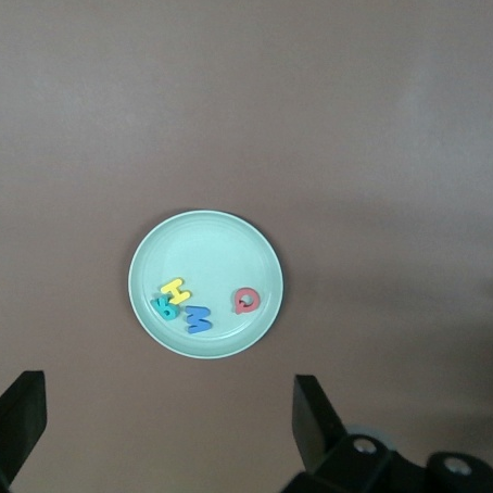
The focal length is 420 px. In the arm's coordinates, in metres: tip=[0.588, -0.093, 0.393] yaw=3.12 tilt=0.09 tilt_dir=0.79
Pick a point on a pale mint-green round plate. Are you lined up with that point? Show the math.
Pale mint-green round plate: pixel (209, 249)
Where the gripper would land: (208, 237)
Offset right in the picture ~ 0.000 m
Offset up in the picture ~ -0.016 m
Picture right, in the arm's axes = (cos(yaw), sin(yaw)) = (cos(3.12), sin(3.12)) = (-1.000, 0.022)
Picture up, in the arm's axes = (-sin(yaw), cos(yaw)) = (-0.022, -1.000)
Move = offset right * picture right + offset up * picture up = 0.000 * (-1.000, 0.022) + (-0.016) * (-0.022, -1.000) = (0.000, 0.016) m
New position = tip + move = (0.588, -0.093) + (0.000, 0.016) = (0.588, -0.077) m
Length of the move = sqrt(0.000**2 + 0.016**2) = 0.016 m
Lined up (within 0.02 m)? 0.016 < 0.02, so yes
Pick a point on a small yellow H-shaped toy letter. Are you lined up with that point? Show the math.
Small yellow H-shaped toy letter: pixel (179, 296)
Where the gripper would land: (208, 237)
Offset right in the picture ~ -0.040 m
Offset up in the picture ~ -0.080 m
Picture right, in the arm's axes = (cos(yaw), sin(yaw)) = (cos(3.12), sin(3.12)) = (-1.000, 0.022)
Picture up, in the arm's axes = (-sin(yaw), cos(yaw)) = (-0.022, -1.000)
Move = offset right * picture right + offset up * picture up = -0.040 * (-1.000, 0.022) + (-0.080) * (-0.022, -1.000) = (0.042, 0.079) m
New position = tip + move = (0.588, -0.093) + (0.042, 0.079) = (0.630, -0.014) m
Length of the move = sqrt(0.042**2 + 0.079**2) = 0.089 m
Lined up (within 0.02 m)? 0.089 >= 0.02, so no
